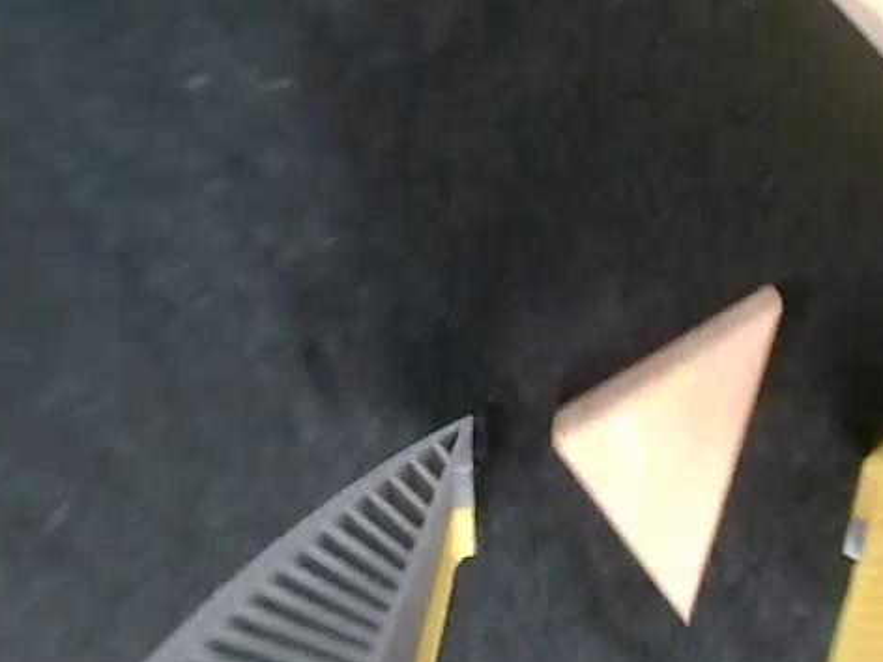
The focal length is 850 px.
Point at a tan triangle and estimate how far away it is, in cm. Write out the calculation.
Pixel: (670, 442)
Edges: (565, 405), (737, 457)
Size in the image = √((737 − 565)² + (457 − 405)²) = 180 px
Physical size ≈ 2.4 cm
Depth = focal length × physical size ÷ size in the image = 850 × 2.4 ÷ 180 = 11.3 cm
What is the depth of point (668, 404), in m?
0.110
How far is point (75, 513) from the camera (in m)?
0.128
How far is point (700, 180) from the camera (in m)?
0.106
